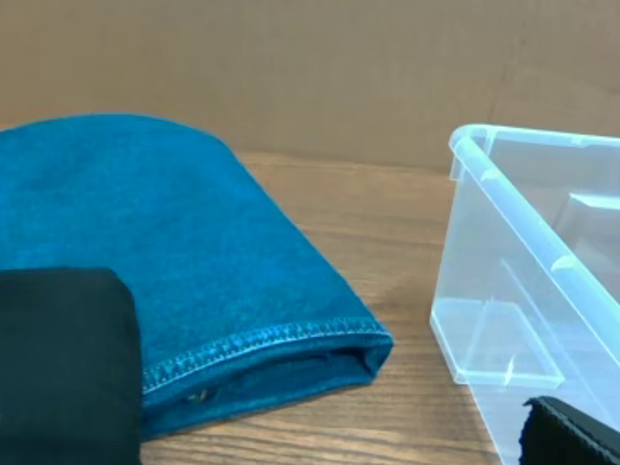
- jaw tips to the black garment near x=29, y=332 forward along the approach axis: 11.5 cm
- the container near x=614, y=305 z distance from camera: 19.3 cm
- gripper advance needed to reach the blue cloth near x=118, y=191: 28.5 cm
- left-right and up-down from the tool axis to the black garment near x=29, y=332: 9.6 cm left; 7.0 cm down
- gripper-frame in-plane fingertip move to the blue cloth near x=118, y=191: 9.8 cm left; 7.7 cm down
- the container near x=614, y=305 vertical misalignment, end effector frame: 3.9 cm down
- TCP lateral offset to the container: 12.7 cm right
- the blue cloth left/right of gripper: left
